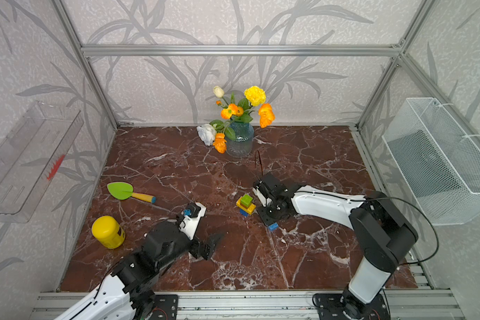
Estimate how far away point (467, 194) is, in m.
0.594
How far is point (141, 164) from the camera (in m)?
1.096
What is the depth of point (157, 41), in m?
0.954
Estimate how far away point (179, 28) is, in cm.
92.2
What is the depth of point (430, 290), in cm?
81.1
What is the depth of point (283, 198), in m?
0.681
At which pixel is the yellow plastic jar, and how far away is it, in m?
(106, 229), 0.799 m
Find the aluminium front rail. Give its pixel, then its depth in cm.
(420, 308), 76.7 cm
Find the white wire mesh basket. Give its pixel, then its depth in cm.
(456, 193), 61.9 cm
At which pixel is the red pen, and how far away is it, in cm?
(54, 168), 68.3 cm
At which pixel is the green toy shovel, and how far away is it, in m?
(120, 190), 1.004 m
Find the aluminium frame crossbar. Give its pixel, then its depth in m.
(84, 51), 0.950 m
